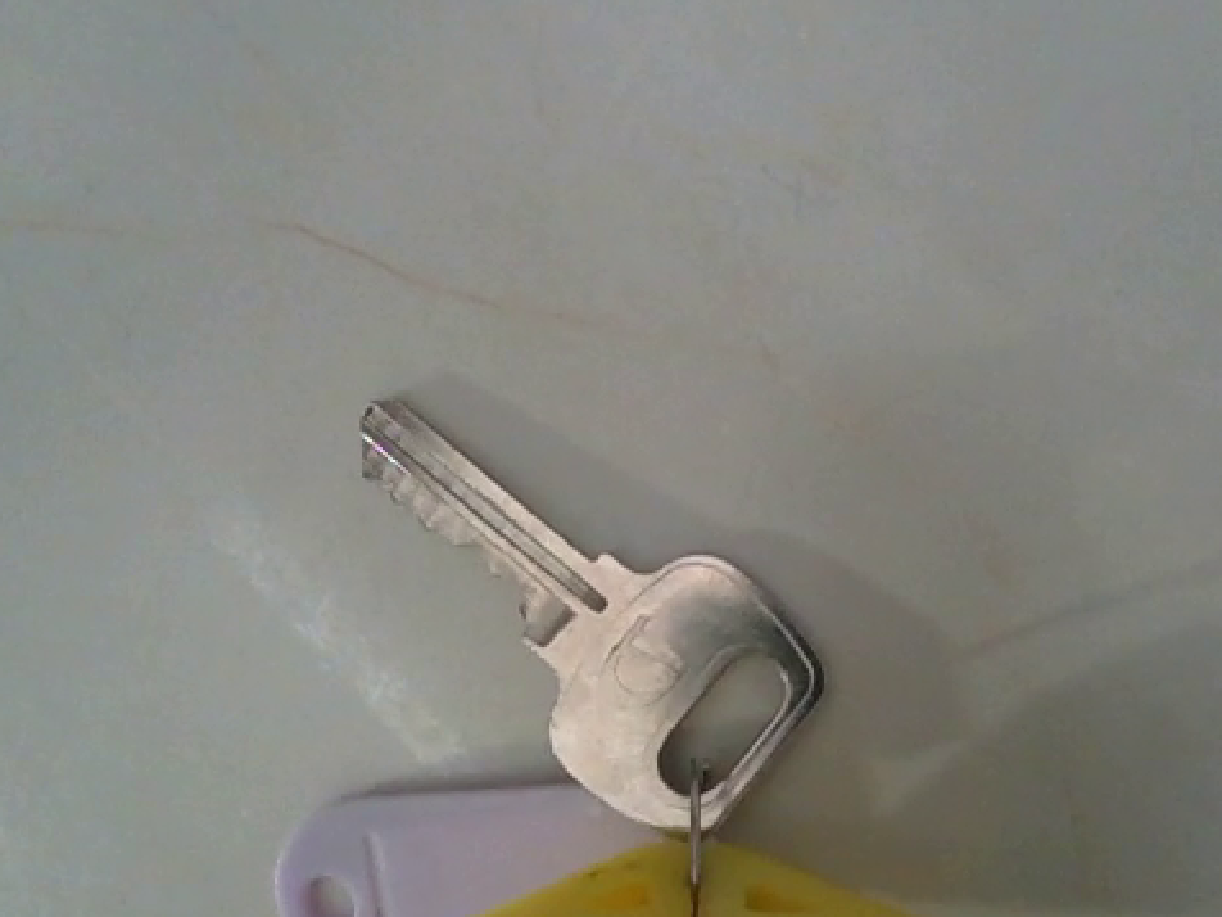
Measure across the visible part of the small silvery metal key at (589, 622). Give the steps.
Actual size ~ 5.2 cm
Endpoints: (362, 446), (766, 759)
Size in the image = sqrt((766 - 362)**2 + (759 - 446)**2) = 511 px
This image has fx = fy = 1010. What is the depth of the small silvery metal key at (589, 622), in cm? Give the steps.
Depth = focal length * actual size / size in the image = 1010 * 5.2 / 511 = 10.3 cm
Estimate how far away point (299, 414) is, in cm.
10.5
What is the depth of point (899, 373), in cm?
9.2
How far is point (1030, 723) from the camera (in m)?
0.092
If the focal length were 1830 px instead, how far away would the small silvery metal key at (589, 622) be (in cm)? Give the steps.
Depth = focal length * actual size / size in the image = 1830 * 5.2 / 511 = 18.6 cm
